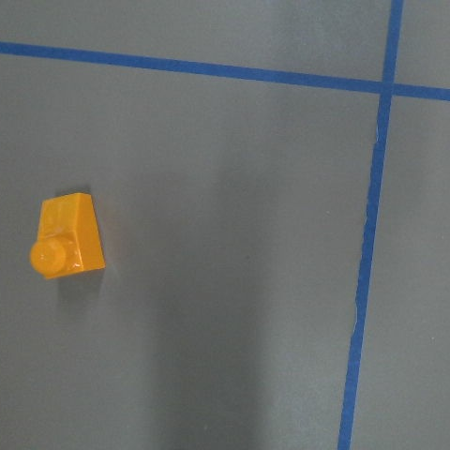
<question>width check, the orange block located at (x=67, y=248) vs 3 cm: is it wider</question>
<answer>Yes.</answer>
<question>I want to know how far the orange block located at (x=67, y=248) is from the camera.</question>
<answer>31.7 cm.</answer>
